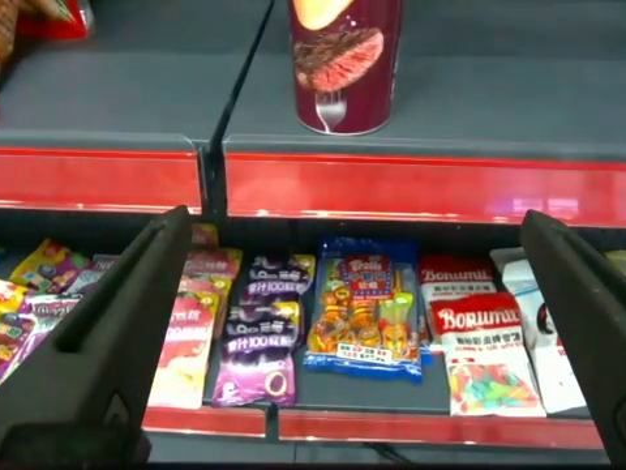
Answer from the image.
Question: Can you tell how far the grey metal shelf seen at (536, 97) is from the camera? No need to be exact.
Answer: 0.31 meters

Question: I'm wondering how far the spot at (85, 89) is from the grey metal shelf seen at (536, 97). No need to be exact.
Answer: 0.34 meters

Question: The spot at (300, 212) or the spot at (348, 250), which one's closer?
Answer: The spot at (300, 212)

Question: Tell me the distance from the camera to the spot at (436, 234). No need to be exact.
Answer: 0.73 meters

Question: Measure the straight-line distance from the spot at (0, 217) to the spot at (436, 234). No need to be exact.
Answer: 0.79 meters

Question: Depth of the spot at (85, 89) from the viewer? No need to be exact.
Answer: 0.34 meters

Question: Guess how far the spot at (573, 80) is from the lens. No need to be exact.
Answer: 0.33 meters

Question: Is the spot at (342, 274) located more distant from the camera compared to the spot at (0, 217)? Answer yes or no.
Answer: No

